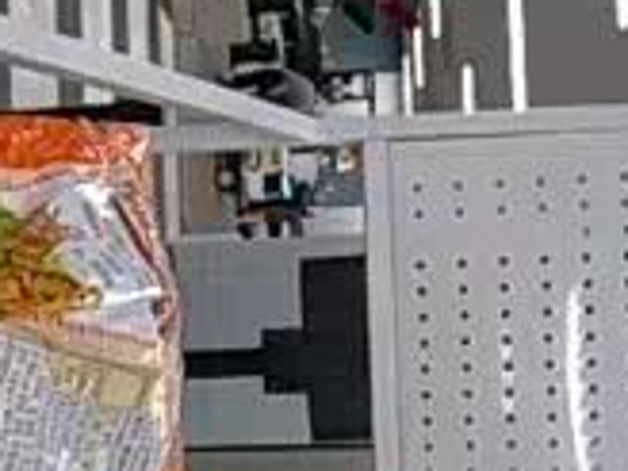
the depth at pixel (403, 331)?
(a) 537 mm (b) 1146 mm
a
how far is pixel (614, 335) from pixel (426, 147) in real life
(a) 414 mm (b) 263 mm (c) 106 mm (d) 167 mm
d
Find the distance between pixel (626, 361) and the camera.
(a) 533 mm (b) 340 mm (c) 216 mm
a
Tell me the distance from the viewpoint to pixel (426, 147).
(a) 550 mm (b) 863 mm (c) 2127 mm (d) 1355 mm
a
